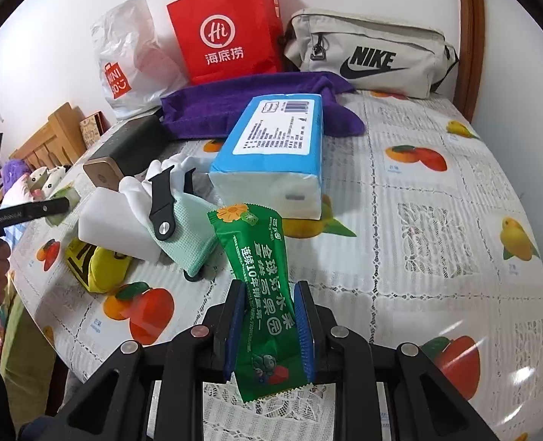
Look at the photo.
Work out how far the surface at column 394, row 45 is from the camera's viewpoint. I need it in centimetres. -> Roughly 31.4 centimetres
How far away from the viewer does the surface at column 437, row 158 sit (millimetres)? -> Roughly 239 millimetres
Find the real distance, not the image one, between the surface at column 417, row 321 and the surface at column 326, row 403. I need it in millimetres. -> Roughly 83 millimetres
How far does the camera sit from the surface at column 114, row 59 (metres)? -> Roughly 0.365 metres
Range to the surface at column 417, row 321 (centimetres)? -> Roughly 13.0 centimetres
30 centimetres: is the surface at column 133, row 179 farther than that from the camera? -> No
